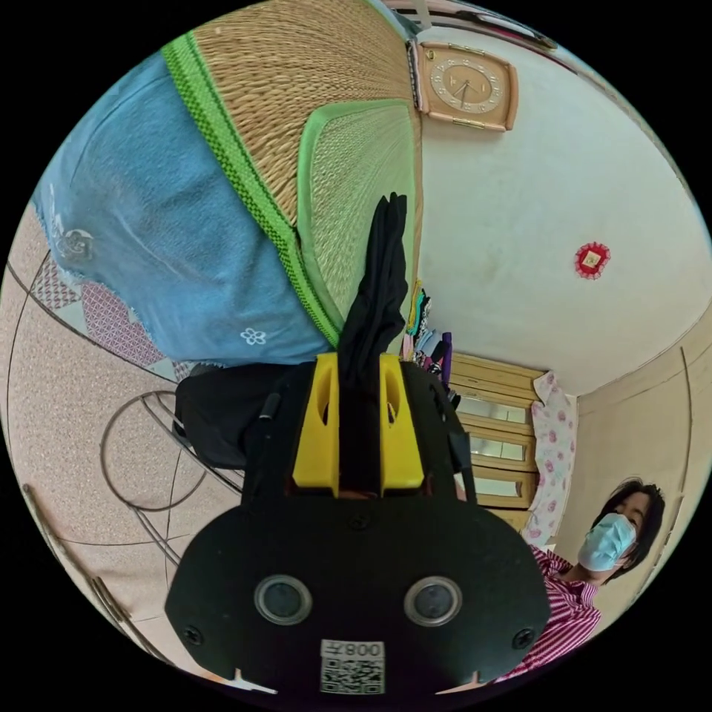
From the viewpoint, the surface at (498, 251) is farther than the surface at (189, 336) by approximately 81.6 centimeters.
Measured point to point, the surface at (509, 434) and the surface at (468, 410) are 52.4 centimeters apart.
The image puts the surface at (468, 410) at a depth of 192.9 centimeters.
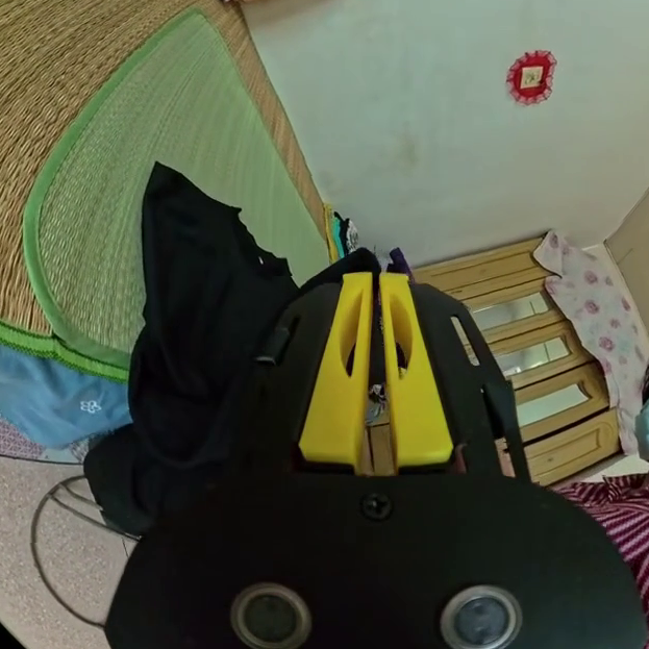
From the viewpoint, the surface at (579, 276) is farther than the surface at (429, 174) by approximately 35.5 centimeters.
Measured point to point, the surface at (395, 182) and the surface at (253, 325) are 127.7 centimeters apart.
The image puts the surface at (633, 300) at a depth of 190.4 centimeters.
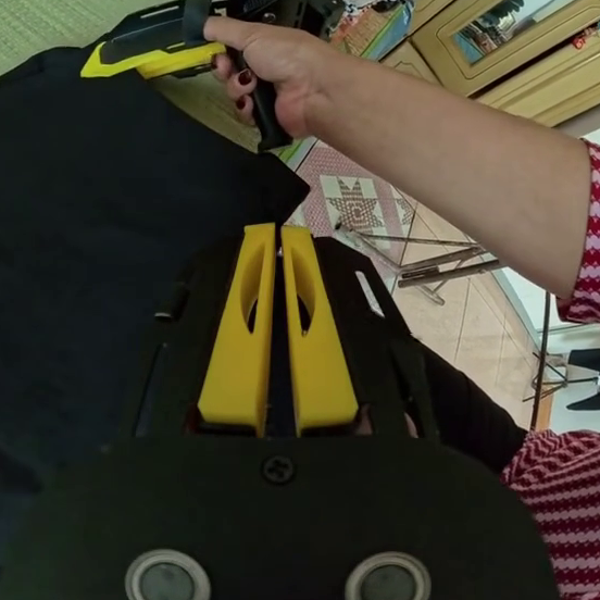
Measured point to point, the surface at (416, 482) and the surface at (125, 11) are 56.1 centimeters apart.
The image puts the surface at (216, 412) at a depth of 6.7 centimeters.
